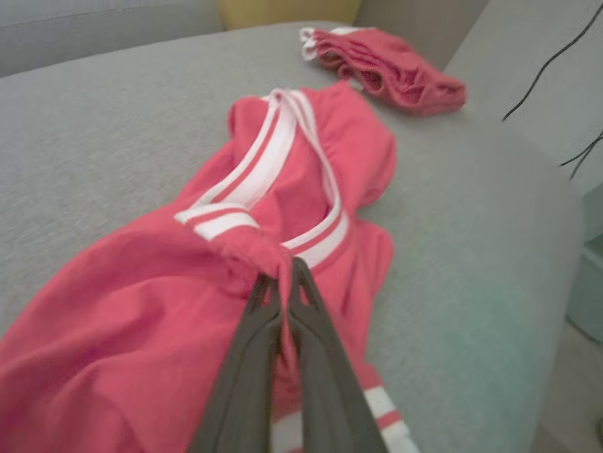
Camera-wise, point (x=411, y=126) or the cloth at (x=283, y=183), which is closer? Reply in plain English.

That's the cloth at (x=283, y=183).

So how far away from us is point (x=108, y=248) in this picture? Reply in plain English.

Roughly 12.0cm from the viewpoint.

For my depth test, please say which of point (x=198, y=126) and point (x=450, y=44) is the farther object. Reply in plain English.

The more distant is point (x=450, y=44).

Which of point (x=492, y=316) and point (x=421, y=426) is the camera farther from? Reply in plain English.

Looks like point (x=492, y=316).

Find the distance between point (x=27, y=163) and the camera. Reply in plain English.

It's 17.4cm away.

